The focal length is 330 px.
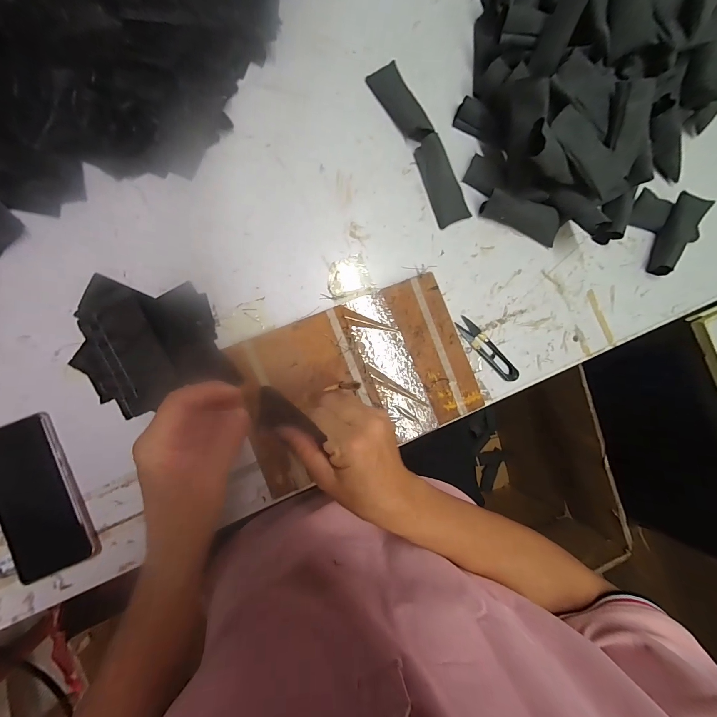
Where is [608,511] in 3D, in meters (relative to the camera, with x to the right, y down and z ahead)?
(0.556, 0.341, 0.740)

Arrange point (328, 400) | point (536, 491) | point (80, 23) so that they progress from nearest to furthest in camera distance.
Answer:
point (328, 400)
point (80, 23)
point (536, 491)

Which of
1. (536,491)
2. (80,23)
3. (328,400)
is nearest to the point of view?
(328,400)

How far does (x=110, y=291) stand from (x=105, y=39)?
0.255 m

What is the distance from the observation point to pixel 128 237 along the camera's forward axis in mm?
382

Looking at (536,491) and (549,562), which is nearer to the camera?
(549,562)

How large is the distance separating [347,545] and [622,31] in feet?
1.998

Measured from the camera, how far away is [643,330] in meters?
0.442

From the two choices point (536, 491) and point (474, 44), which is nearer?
point (474, 44)

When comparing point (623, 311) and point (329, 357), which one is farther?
point (623, 311)

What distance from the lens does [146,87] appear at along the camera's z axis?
363mm

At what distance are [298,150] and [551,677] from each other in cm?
52.5

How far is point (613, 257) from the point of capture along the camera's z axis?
44.5 centimetres

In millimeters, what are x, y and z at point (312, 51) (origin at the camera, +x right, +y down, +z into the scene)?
(-58, -386, 417)

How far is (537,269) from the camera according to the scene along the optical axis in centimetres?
43.4

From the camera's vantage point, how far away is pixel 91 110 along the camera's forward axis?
35.5 cm

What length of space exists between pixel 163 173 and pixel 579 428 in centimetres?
92.4

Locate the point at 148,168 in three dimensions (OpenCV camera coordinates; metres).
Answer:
(-0.245, -0.222, 0.388)

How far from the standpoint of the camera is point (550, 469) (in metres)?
0.941

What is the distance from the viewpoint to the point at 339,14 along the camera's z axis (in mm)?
426

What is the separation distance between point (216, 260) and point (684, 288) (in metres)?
0.604

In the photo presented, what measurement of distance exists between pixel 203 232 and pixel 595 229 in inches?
17.95

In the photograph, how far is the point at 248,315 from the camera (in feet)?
1.283
